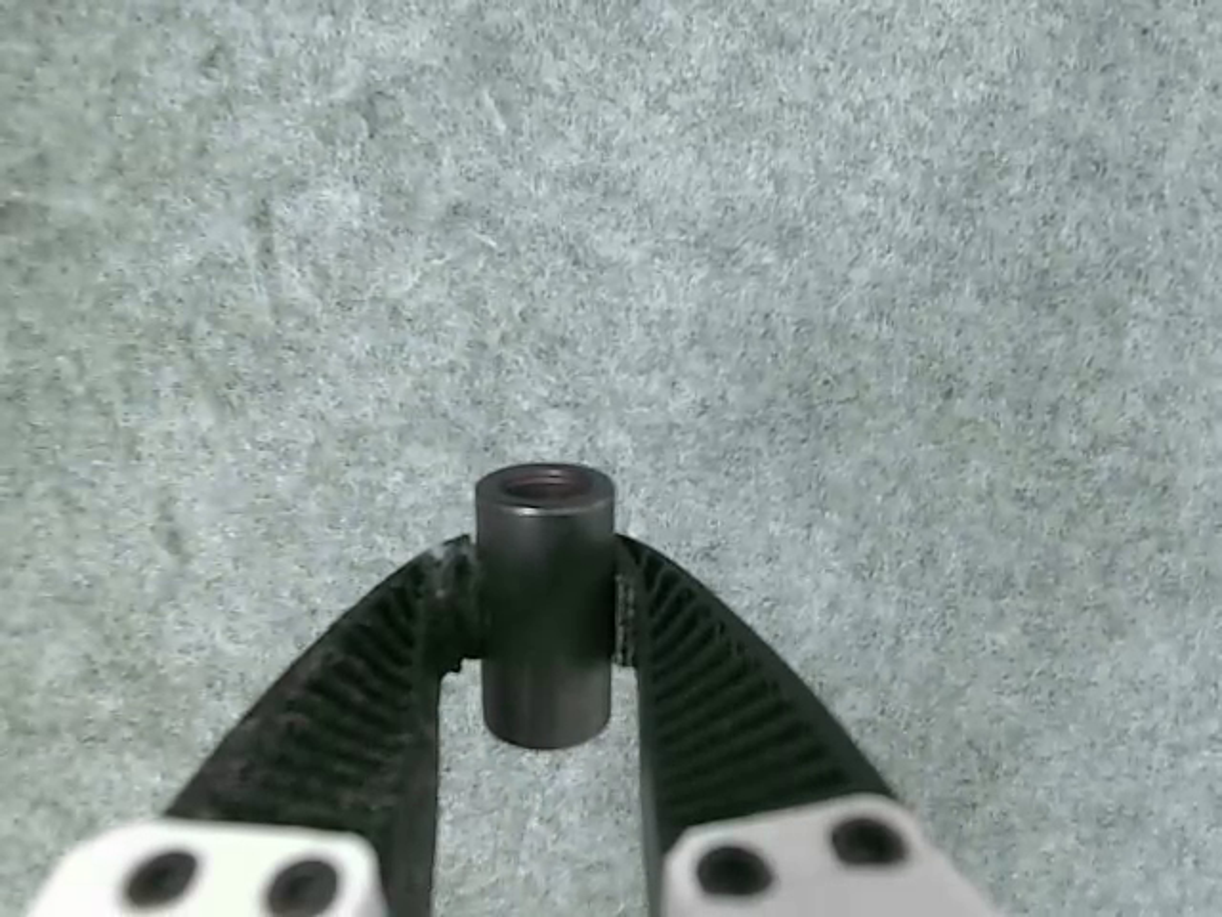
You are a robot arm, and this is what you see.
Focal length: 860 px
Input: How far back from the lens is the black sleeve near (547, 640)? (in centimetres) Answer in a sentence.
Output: In camera coordinates, the black sleeve near (547, 640) has a depth of 12.5 centimetres.
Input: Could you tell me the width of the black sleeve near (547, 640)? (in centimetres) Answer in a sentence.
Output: Edge to edge, the black sleeve near (547, 640) spans 1.9 centimetres.
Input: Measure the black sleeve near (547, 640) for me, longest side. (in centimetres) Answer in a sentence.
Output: Physically, the black sleeve near (547, 640) is about 4.3 centimetres in length.
